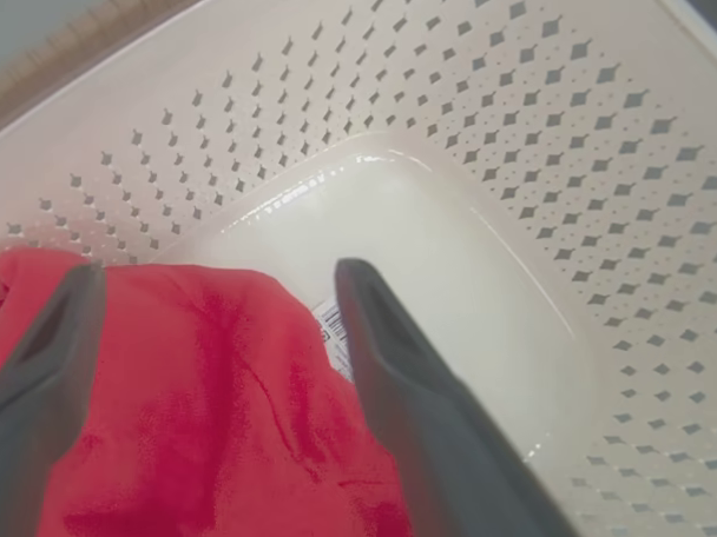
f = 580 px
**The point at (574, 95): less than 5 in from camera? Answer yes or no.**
no

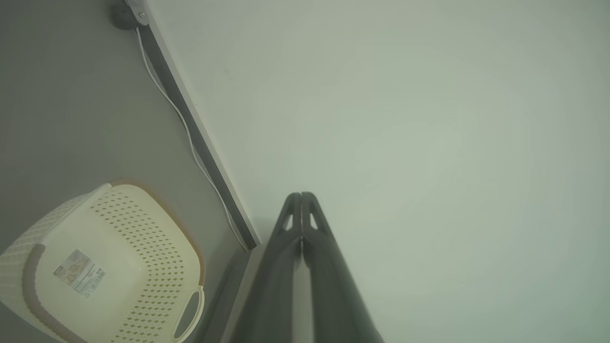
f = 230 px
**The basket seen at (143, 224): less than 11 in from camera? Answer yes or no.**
no

